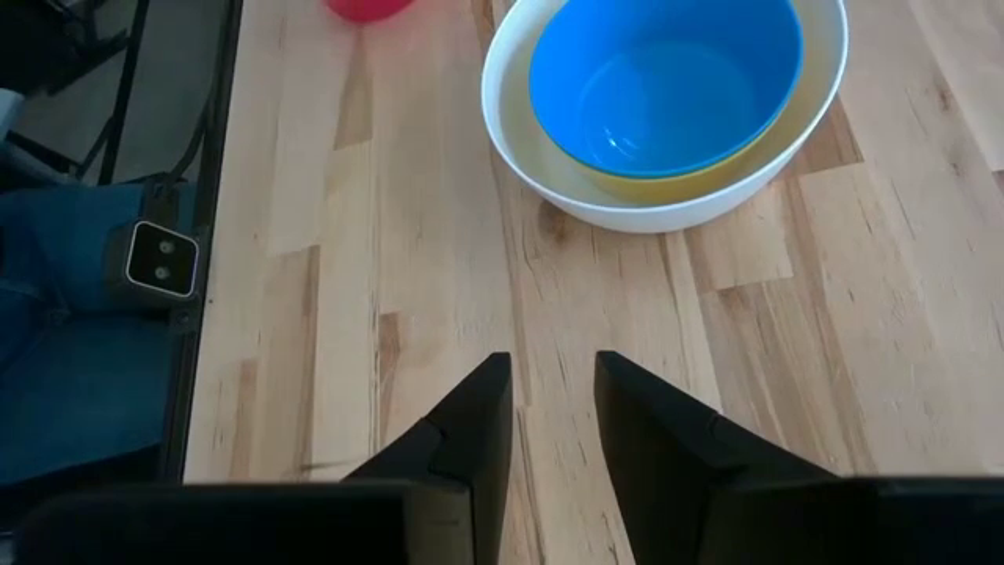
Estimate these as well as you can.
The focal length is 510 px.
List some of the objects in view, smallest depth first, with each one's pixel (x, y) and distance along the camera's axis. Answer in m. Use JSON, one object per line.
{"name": "yellow bowl", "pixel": [673, 189], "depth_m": 0.212}
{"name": "white bowl", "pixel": [512, 124], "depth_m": 0.249}
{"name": "blue bowl", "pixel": [626, 88], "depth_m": 0.274}

